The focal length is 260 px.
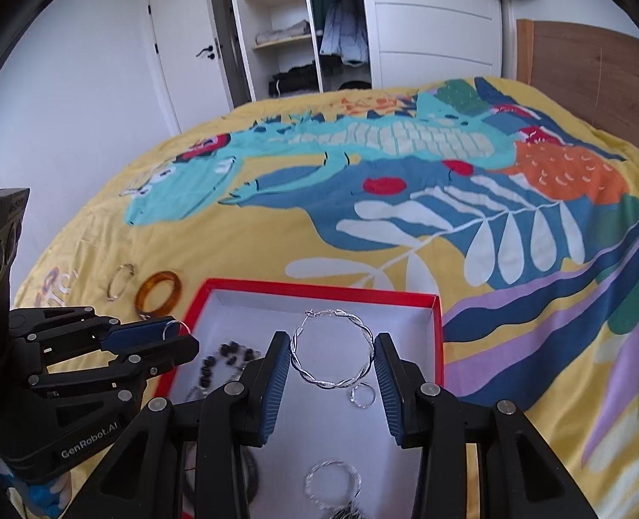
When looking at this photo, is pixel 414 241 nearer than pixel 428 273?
No

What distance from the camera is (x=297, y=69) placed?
49.66 inches

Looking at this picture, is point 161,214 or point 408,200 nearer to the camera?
point 408,200

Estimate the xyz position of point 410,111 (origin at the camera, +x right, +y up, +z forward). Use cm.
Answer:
(25.1, 42.4, 62.8)

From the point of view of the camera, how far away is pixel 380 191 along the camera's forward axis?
34.8cm

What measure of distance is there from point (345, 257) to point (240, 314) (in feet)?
0.394

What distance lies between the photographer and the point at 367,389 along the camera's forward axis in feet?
0.577

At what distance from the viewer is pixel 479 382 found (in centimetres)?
15.6

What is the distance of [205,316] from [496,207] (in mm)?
367

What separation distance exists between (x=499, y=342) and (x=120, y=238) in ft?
1.994

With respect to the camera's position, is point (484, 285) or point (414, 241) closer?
point (484, 285)

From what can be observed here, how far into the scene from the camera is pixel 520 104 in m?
0.460

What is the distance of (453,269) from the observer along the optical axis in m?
0.233

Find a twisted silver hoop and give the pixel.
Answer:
[333,350]

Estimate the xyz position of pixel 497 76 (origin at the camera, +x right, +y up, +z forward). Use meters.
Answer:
(0.948, 1.031, 0.914)

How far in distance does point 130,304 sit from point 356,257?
0.985 feet

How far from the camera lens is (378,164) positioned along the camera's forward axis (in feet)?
1.335

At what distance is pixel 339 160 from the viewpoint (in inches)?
17.12
